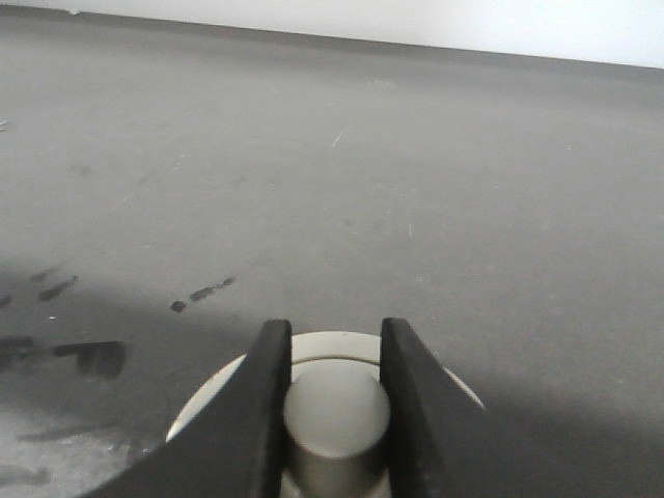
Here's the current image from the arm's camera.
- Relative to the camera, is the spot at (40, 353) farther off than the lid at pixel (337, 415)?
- yes
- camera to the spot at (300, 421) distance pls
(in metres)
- About 0.092 metres from the camera.
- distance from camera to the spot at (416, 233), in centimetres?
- Somewhere near 32.7 centimetres.
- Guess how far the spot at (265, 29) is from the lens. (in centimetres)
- Roughly 72.8 centimetres from the viewpoint.
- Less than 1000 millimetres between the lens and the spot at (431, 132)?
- yes
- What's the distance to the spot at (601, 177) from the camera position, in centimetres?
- Looks like 39.0 centimetres.
